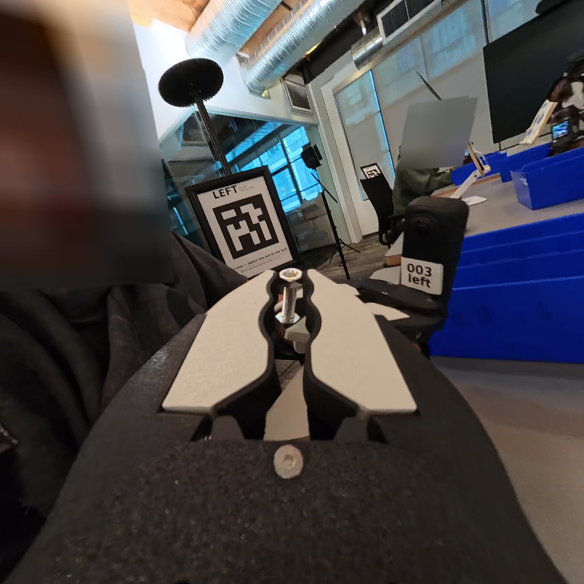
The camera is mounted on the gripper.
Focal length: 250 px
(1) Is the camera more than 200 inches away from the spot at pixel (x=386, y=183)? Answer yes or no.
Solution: No.
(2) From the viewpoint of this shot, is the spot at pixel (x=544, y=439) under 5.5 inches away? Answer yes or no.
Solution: No.
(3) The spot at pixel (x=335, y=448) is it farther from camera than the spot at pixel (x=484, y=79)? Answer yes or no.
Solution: No.
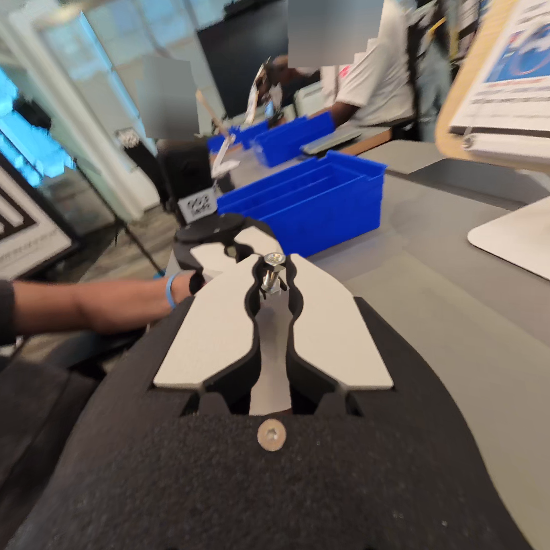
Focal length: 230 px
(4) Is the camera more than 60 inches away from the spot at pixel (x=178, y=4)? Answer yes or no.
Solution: Yes.
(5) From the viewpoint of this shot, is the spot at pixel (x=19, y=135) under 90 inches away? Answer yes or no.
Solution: No.
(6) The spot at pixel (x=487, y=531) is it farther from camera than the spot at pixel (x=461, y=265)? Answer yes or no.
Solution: No.
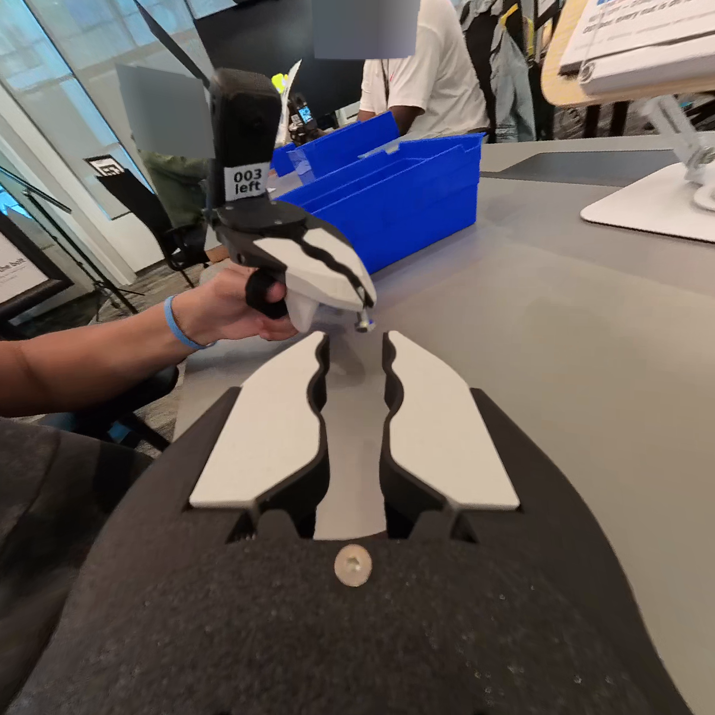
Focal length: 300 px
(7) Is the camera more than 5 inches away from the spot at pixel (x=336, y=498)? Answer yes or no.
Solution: Yes.
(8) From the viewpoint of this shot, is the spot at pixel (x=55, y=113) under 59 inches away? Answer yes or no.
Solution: No.
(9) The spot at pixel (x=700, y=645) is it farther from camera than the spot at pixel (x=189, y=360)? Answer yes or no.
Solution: No.
